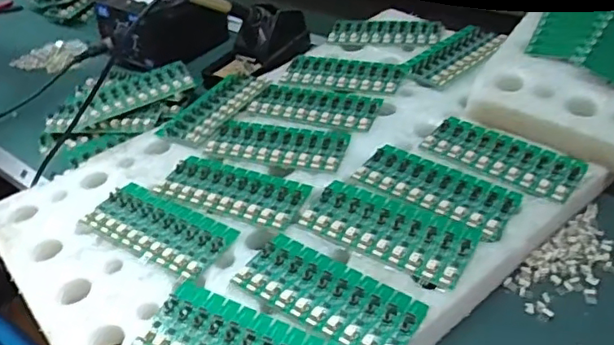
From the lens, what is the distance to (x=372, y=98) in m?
0.609

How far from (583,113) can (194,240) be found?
0.365 meters

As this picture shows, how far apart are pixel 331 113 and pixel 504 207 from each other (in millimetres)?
209

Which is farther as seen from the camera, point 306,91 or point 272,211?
point 306,91

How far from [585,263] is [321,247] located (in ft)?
0.704

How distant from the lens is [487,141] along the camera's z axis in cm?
53.3

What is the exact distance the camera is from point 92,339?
41.1cm

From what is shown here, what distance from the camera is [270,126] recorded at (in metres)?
0.593

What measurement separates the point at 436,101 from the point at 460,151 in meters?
0.096

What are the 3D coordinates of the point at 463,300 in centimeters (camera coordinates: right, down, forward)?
(11.6, 9.5, 41.6)

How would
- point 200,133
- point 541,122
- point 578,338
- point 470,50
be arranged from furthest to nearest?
point 470,50, point 200,133, point 541,122, point 578,338

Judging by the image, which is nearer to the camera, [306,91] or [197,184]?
[197,184]

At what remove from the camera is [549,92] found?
0.533m

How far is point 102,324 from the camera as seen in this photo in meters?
0.417

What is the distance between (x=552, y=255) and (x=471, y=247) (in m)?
0.080

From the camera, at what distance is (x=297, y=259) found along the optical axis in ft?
1.455

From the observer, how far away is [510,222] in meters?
0.458

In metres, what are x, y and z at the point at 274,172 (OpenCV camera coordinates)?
(-0.031, 0.000, 0.535)

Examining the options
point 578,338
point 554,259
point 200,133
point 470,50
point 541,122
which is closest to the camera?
point 578,338

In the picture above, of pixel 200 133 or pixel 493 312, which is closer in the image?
pixel 493 312

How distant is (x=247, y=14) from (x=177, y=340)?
17.21 inches

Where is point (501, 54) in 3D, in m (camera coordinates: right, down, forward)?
(0.200, -0.121, 0.579)

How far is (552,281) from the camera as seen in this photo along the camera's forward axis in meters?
0.447
